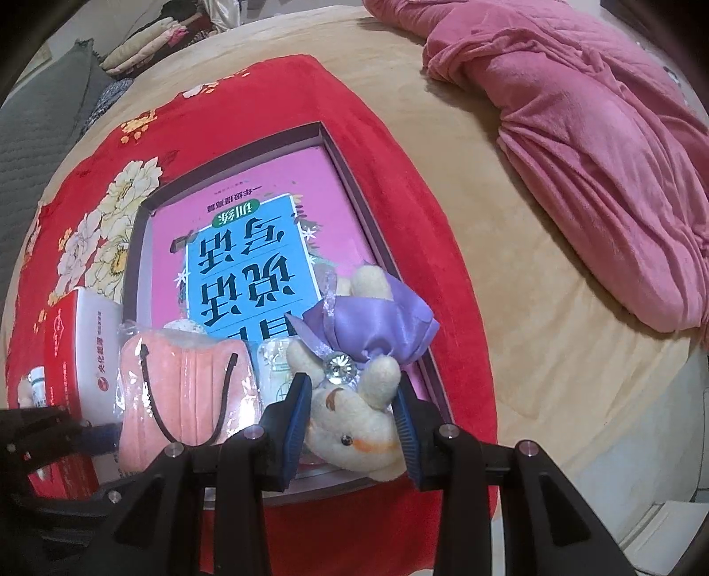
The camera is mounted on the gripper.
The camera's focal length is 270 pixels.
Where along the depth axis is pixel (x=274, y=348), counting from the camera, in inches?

about 6.4 in

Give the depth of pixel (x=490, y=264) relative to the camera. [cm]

about 20.3 cm

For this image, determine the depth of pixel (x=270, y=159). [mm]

about 247 mm

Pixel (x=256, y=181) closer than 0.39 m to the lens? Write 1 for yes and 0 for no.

1

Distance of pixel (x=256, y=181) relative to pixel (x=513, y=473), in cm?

about 29.2 cm

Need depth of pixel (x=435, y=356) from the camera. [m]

about 0.170 m

